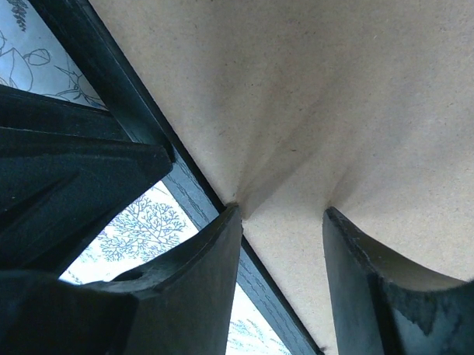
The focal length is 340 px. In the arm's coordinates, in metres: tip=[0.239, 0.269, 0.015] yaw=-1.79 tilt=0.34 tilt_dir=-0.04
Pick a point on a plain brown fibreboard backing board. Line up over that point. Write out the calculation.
Plain brown fibreboard backing board: pixel (397, 102)
Going straight down, the gripper lands at: (281, 208)
Offset right in the picture ≈ 0.043 m
Offset up in the picture ≈ 0.051 m
Picture right, in the arm's axes = (cos(yaw), sin(yaw)) = (cos(-1.79), sin(-1.79)) = (-0.217, -0.976)
Picture up, in the arm's axes = (-sin(yaw), cos(yaw)) = (0.976, -0.217)
Move = offset right × picture right + offset up × picture up = 0.043 × (-0.217, -0.976) + 0.051 × (0.976, -0.217) = (0.040, -0.053) m
Target = tip + move = (0.239, 0.269) + (0.040, -0.053) = (0.279, 0.216) m
Length of the move = √(0.040² + (-0.053)²) = 0.066 m
Lined up before the move (within 0.02 m)? 0.066 ≥ 0.02, so no
